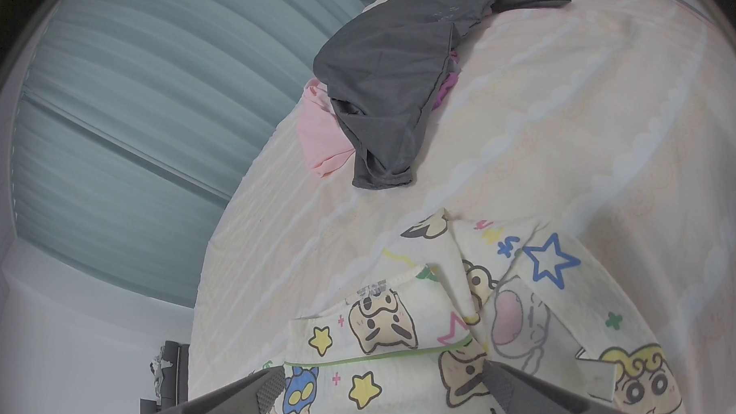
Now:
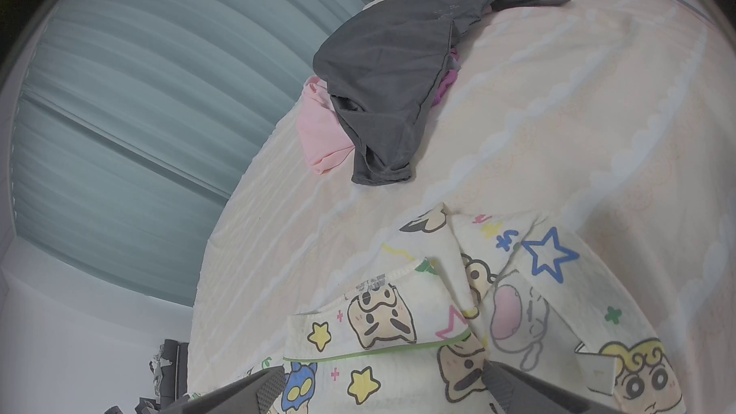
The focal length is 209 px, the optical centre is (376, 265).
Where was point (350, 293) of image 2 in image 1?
[351, 298]
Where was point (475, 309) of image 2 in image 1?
[477, 315]
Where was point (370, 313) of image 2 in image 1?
[371, 318]
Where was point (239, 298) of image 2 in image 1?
[239, 301]
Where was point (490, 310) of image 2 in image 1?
[491, 316]
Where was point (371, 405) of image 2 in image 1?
[371, 410]
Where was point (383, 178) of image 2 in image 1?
[384, 182]
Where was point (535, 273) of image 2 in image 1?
[536, 279]
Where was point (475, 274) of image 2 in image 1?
[477, 280]
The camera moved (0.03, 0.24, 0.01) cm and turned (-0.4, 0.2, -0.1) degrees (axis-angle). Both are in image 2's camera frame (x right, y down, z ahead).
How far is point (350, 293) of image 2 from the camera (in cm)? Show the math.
In image 1: (351, 298)
Lens distortion: small
Corrected for the turn = (351, 298) rotated by (0.4, -0.2, 0.1) degrees = (350, 296)
Parallax in y = 296 - 293 = 3 px, too small to triangulate
Estimated depth ≈ 14.2 cm
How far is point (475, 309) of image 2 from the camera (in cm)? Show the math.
In image 1: (477, 315)
Lens distortion: too large to triangulate
Estimated depth ≈ 10.2 cm
